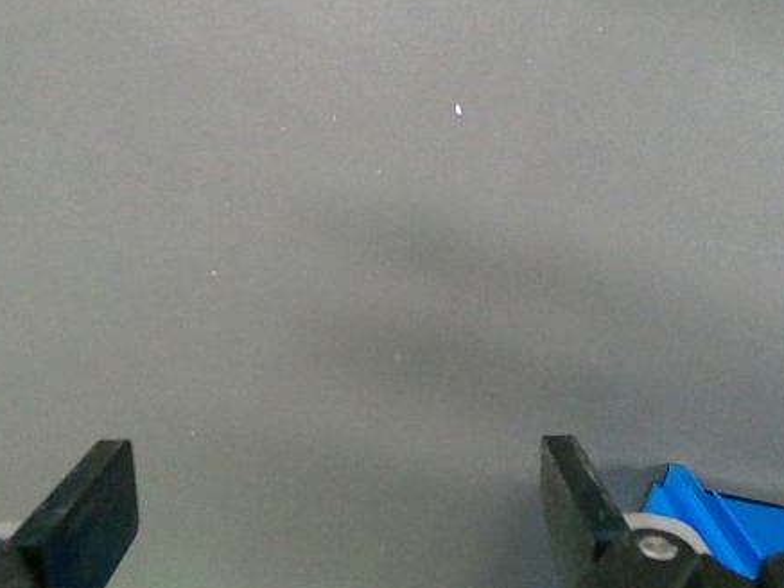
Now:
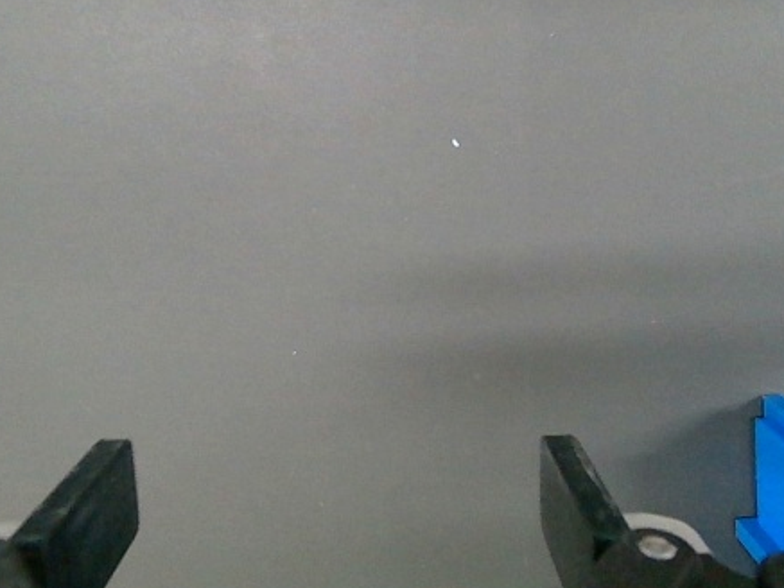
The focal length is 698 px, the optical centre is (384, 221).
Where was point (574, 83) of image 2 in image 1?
[605, 89]
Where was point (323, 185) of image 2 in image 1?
[302, 106]
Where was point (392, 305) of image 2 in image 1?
[332, 257]
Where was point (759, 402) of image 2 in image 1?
[665, 469]
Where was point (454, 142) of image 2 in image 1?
[457, 108]
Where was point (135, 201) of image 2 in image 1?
[88, 53]
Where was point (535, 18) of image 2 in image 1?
[589, 5]
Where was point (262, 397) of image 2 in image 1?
[165, 307]
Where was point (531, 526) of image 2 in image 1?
[399, 518]
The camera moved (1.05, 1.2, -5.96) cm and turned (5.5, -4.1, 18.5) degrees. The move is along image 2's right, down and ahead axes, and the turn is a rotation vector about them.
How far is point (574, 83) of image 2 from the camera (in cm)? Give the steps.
In image 1: (605, 89)
Lens distortion: small
Corrected for the turn = (605, 89) rotated by (-5.5, 4.1, -18.5) degrees = (612, 83)
Shift in x = 612 − 574 = 38 px
Pixels from centre = 612 − 384 = 228 px
Depth = (focal length × move right − pixels from centre × move ahead) / shift = (698 × 1.05 − 228 × (-5.96)) / 38 = (732.9 − (-1358.88)) / 38 = 2091.78 / 38 = 55.0 cm
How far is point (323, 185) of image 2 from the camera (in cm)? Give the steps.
In image 1: (302, 106)
Lens distortion: small
Corrected for the turn = (302, 106) rotated by (-5.5, 4.1, -18.5) degrees = (331, 197)
Shift in y = 197 − 185 = 12 px
Pixels from centre = 197 − 221 = -24 px
Depth = (focal length × move down − pixels from centre × move ahead) / shift = (698 × 1.2 − (-24) × (-5.96)) / 12 = (837.6 − 143.04) / 12 = 694.56 / 12 = 57.9 cm
